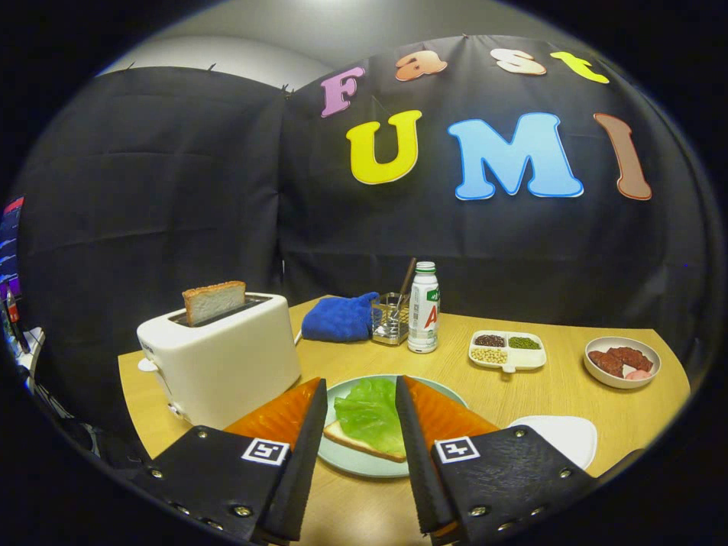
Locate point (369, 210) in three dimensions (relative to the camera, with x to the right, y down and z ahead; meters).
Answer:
(0.019, -0.252, 0.852)

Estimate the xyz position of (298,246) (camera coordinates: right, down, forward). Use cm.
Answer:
(-29.9, -14.1, 111.0)

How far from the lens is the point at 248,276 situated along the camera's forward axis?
1.10 m

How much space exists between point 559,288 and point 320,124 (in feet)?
3.85

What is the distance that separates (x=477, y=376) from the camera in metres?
0.37

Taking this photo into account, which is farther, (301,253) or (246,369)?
(301,253)

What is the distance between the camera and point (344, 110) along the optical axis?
85.7cm

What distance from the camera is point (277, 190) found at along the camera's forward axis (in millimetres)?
1169

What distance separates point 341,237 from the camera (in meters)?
0.95

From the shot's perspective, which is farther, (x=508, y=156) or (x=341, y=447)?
(x=508, y=156)

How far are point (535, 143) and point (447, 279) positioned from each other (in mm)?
538

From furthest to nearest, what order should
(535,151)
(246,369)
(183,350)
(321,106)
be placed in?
(321,106), (535,151), (246,369), (183,350)

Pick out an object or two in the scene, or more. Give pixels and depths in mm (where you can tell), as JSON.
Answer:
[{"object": "white tray", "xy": [568, 437]}, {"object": "white bottle", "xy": [424, 307], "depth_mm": 467}, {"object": "small wire holder", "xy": [391, 318]}, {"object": "blue cloth", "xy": [340, 317], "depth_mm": 568}, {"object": "pale green plate", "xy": [357, 460], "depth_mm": 184}, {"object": "leafy greens", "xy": [369, 415], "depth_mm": 232}]

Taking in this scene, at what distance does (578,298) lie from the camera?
1.560 ft

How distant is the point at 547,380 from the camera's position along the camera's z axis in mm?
304

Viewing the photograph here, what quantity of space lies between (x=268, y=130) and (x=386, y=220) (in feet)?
3.00

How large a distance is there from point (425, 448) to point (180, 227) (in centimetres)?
110.4

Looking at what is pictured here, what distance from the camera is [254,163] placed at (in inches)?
40.73
